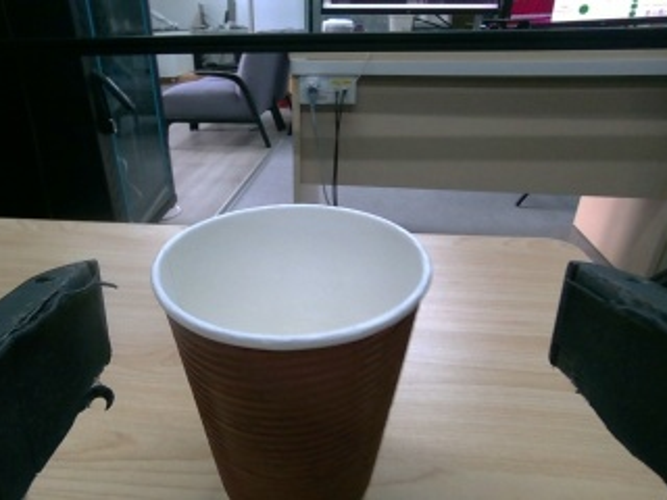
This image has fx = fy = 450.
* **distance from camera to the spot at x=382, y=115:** 1.39 meters
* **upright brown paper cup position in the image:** x=292, y=344
